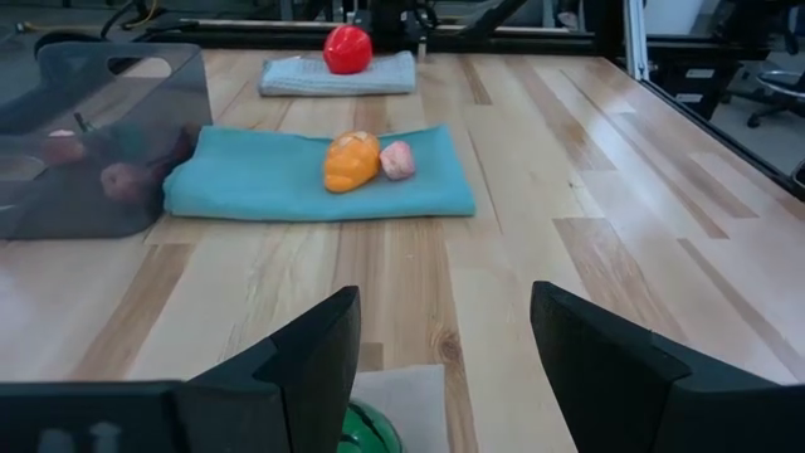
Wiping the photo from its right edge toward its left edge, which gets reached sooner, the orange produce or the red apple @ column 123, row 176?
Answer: The orange produce
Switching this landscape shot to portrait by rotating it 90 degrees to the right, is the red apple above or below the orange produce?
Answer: Above
